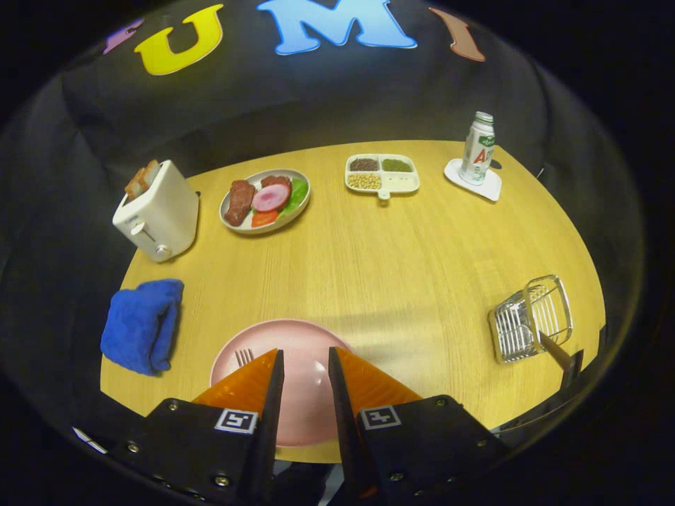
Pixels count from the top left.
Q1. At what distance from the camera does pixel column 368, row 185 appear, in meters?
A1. 0.451 m.

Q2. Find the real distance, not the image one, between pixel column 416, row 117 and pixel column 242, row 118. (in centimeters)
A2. 51.8 cm.

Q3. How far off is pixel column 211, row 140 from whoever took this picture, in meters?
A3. 0.550 m.

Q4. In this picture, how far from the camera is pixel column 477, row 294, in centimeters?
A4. 29.0 cm.

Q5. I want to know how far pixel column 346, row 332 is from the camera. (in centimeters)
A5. 27.6 cm.

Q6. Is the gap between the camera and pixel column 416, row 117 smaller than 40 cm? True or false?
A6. False.

